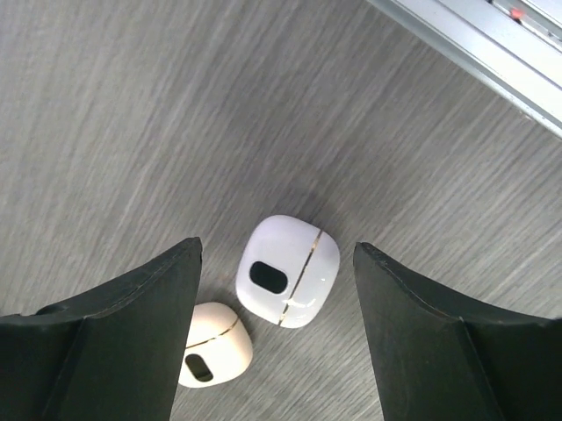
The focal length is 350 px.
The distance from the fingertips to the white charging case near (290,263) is 1.0 centimetres.
